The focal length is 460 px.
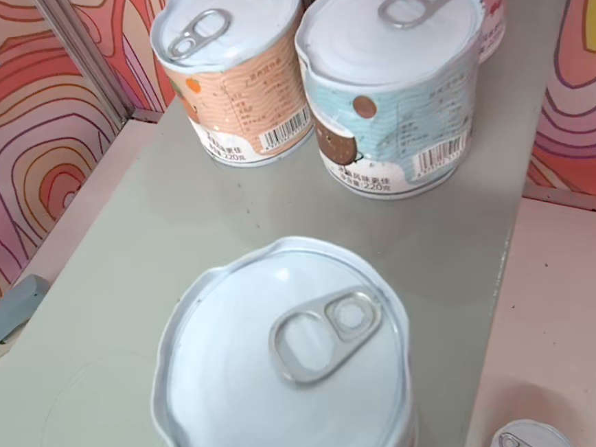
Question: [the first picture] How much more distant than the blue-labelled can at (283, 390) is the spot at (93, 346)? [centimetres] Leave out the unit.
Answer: 9.1

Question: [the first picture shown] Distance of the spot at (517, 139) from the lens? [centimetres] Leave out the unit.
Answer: 22.6

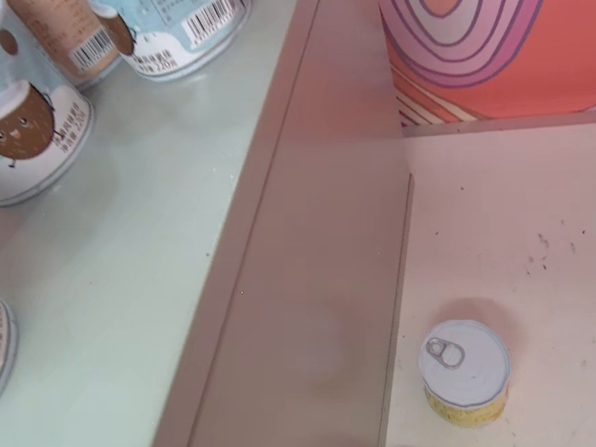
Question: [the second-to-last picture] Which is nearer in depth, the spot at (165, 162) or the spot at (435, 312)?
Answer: spot at (435, 312)

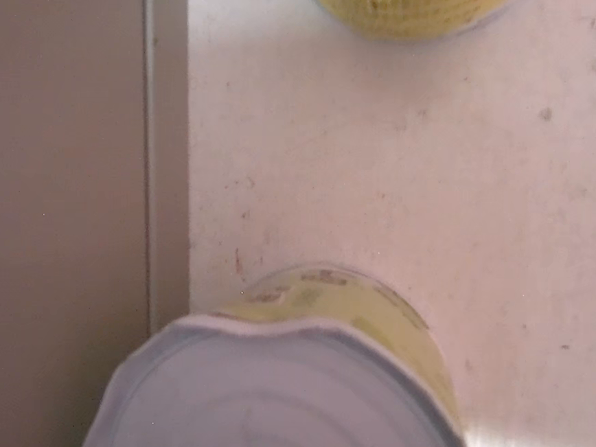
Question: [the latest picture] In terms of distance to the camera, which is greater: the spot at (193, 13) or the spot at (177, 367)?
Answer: spot at (193, 13)

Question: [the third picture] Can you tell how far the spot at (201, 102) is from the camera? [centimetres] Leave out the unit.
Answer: 14.3

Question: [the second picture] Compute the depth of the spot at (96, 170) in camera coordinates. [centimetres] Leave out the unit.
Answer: 22.4

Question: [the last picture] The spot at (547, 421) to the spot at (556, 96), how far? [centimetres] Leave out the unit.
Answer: 8.0

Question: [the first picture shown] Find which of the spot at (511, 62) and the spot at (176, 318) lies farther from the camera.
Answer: spot at (511, 62)

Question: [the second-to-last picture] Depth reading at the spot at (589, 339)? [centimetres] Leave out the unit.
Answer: 43.6

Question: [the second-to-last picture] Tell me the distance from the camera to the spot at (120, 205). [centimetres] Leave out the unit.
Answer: 20.2

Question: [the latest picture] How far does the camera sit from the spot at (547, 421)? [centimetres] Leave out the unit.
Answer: 12.4

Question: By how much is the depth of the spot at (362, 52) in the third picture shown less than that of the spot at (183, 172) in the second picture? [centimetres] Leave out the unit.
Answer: 6.7

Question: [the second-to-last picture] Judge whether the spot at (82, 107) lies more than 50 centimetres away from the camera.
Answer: Nope.

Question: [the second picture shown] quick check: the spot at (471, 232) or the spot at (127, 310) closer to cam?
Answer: spot at (127, 310)

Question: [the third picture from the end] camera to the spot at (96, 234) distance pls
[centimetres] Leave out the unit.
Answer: 25.2

